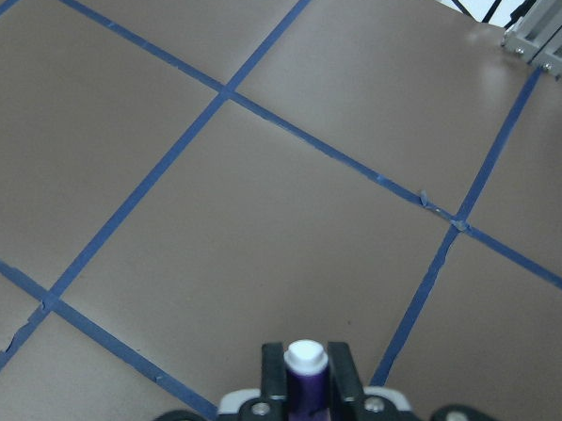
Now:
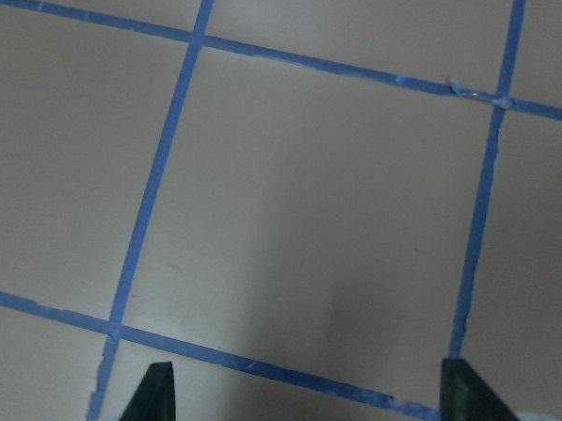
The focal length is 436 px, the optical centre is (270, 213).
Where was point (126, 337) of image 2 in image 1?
[57, 311]
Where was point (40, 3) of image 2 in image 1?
[112, 22]
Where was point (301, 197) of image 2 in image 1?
[264, 243]
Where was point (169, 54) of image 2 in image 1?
[199, 95]
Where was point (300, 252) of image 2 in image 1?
[246, 290]
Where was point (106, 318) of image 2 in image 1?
[48, 288]
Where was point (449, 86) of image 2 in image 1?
[419, 196]
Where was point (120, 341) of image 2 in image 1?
[51, 313]
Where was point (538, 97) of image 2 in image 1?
[490, 231]
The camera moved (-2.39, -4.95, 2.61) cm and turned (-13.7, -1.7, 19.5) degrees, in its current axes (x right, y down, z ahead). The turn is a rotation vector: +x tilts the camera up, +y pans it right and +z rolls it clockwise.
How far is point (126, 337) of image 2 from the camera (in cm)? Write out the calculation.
Same point in image 1: (57, 311)
Lens distortion: small
Without the rotation = (57, 311) rotated by (13.7, 1.7, -19.5) degrees = (106, 266)
Shift in y = 266 - 337 = -71 px
Pixels from centre = 266 - 213 = 53 px
Depth = (focal length × move down - pixels from centre × move ahead) / shift = (436 × (-4.95) - 53 × 2.61) / (-71) = (-2158.2 - 138.33) / (-71) = -2296.53 / (-71) = 32.3 cm
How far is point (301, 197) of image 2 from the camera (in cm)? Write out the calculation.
Same point in image 1: (264, 243)
Lens distortion: small
Without the rotation = (264, 243) rotated by (13.7, 1.7, -19.5) degrees = (269, 138)
Shift in y = 138 - 197 = -59 px
Pixels from centre = 138 - 213 = -75 px
Depth = (focal length × move down - pixels from centre × move ahead) / shift = (436 × (-4.95) - (-75) × 2.61) / (-59) = (-2158.2 - (-195.75)) / (-59) = -1962.45 / (-59) = 33.3 cm
